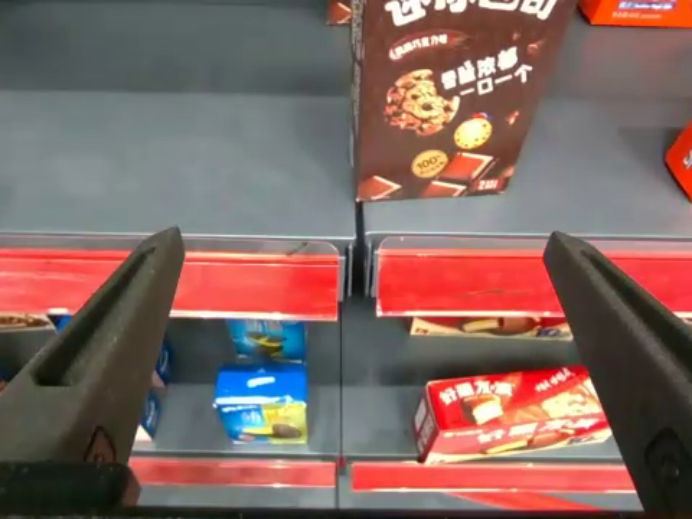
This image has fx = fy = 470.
(1) how far away is pixel (149, 480) from the camera in this shot
In centimetres, please.
Solution: 61.8 centimeters
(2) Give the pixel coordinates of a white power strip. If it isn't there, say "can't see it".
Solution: can't see it
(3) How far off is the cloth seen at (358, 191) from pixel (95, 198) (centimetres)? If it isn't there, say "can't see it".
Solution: can't see it
(4) I'd like to know which is nearer the camera: the red edge strip seen at (235, 281) or pixel (229, 26). If it isn't there, say "can't see it".
Solution: the red edge strip seen at (235, 281)
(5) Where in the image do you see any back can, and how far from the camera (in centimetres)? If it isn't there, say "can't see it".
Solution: can't see it
